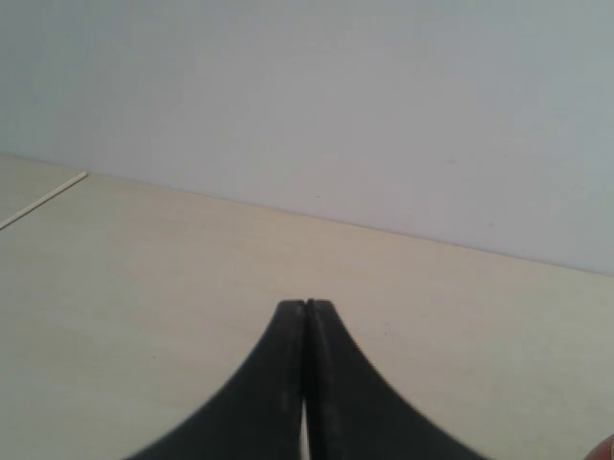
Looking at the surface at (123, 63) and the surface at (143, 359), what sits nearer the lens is the surface at (143, 359).
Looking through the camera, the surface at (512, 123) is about 61 cm away.
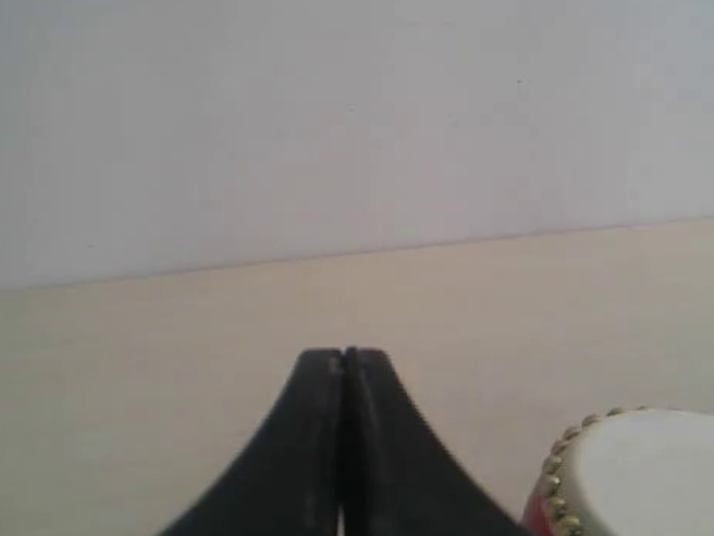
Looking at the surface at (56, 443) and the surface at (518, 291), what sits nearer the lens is the surface at (56, 443).
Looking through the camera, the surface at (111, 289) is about 66 cm away.
